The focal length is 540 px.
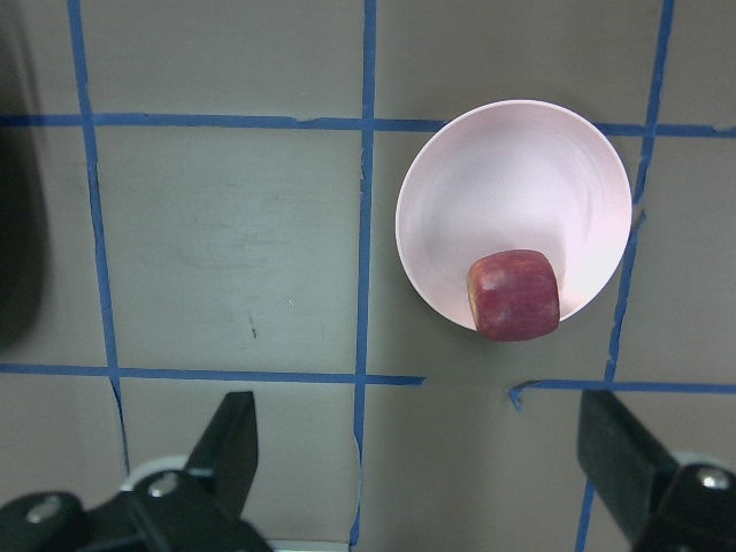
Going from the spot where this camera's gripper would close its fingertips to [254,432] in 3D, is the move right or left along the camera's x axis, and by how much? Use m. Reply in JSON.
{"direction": "left", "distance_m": 0.045}

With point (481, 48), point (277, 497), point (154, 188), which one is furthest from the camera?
point (277, 497)

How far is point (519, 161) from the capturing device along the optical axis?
45.6cm

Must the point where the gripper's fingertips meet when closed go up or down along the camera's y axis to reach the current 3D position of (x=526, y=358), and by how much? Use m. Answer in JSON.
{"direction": "down", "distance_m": 0.041}

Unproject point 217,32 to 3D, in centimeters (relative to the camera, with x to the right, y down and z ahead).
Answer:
(-12.9, -19.6, 43.5)

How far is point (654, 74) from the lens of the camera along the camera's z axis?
44.1cm

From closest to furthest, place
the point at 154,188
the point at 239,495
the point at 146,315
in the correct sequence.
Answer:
the point at 239,495, the point at 154,188, the point at 146,315

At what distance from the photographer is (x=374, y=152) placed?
0.460m

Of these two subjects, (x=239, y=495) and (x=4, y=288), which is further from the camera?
(x=4, y=288)

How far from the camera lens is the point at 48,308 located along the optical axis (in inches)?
19.72

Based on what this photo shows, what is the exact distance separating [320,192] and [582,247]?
23.5cm

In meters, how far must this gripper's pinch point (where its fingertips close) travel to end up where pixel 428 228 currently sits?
0.321

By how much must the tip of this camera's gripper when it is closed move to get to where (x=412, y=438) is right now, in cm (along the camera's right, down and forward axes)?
(2.3, 12.5, 37.6)

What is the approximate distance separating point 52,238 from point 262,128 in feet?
0.714

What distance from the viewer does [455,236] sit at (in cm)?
47.4

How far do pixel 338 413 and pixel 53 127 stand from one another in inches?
14.21

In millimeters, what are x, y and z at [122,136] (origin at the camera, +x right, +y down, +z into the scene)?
(-217, -118, 458)

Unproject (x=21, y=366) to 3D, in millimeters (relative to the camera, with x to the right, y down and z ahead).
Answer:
(-344, 89, 518)

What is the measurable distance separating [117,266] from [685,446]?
1.887ft

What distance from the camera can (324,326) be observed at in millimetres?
503

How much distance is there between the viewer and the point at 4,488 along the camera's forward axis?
55.6cm

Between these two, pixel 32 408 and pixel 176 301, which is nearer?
pixel 176 301

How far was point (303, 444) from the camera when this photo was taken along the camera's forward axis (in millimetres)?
538

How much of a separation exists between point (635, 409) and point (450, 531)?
0.227 meters

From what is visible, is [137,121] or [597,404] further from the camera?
[137,121]

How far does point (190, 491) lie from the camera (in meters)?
0.098

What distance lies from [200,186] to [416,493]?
36.9 centimetres
